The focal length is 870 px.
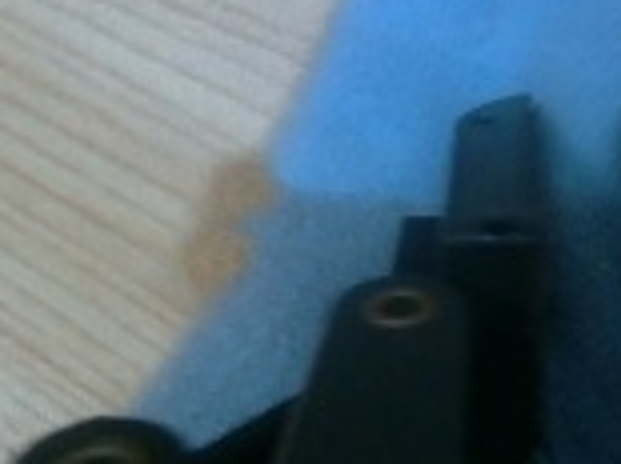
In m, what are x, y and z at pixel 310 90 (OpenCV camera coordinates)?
(0.000, -0.018, 0.109)

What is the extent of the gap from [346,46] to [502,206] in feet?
0.115

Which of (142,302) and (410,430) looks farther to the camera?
(142,302)

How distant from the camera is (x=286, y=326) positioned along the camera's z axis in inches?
3.69

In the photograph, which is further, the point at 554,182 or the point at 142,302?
the point at 142,302

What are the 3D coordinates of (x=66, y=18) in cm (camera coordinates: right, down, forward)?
(-3.4, -3.0, 12.9)

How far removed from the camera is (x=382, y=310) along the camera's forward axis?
0.242 feet

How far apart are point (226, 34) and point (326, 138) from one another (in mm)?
34

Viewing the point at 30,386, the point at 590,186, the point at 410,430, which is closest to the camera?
the point at 410,430

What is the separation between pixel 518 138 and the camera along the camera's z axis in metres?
0.088

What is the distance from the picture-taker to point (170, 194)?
0.120 m

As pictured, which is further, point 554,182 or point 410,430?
point 554,182

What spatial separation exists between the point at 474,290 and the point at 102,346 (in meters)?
0.057

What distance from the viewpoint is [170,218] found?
119mm

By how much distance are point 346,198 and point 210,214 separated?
0.092 ft

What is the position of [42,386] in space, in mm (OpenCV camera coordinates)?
(-31, 18, 115)

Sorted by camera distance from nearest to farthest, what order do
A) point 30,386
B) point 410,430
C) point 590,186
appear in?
point 410,430
point 590,186
point 30,386

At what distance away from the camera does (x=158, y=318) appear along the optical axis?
0.116 metres

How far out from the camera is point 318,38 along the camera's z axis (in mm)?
113

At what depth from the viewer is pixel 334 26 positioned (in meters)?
0.110

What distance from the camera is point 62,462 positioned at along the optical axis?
66mm

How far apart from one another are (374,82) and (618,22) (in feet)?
0.102

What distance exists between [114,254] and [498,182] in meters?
0.056
